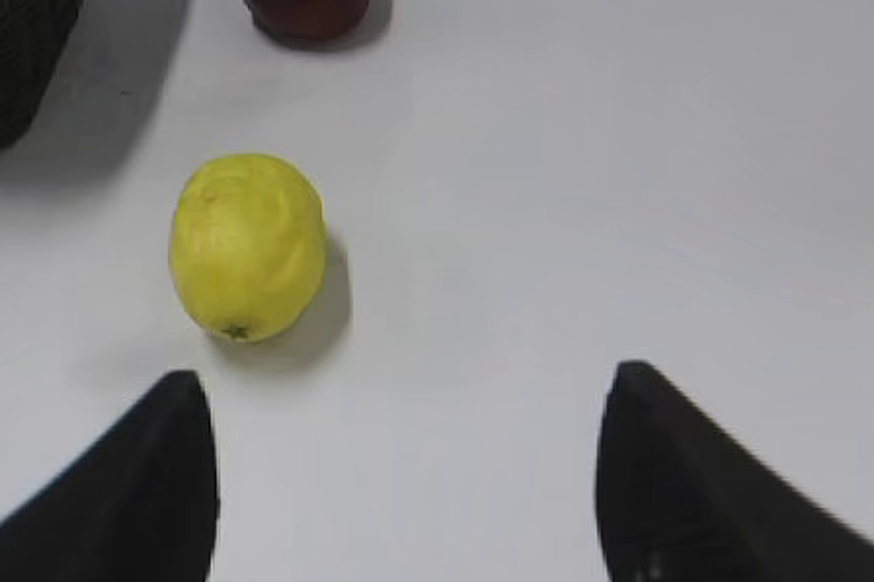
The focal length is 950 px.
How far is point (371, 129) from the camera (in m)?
0.443
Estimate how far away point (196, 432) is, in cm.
11.1
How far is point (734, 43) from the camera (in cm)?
46.3
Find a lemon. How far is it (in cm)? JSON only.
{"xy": [250, 233], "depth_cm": 33.1}
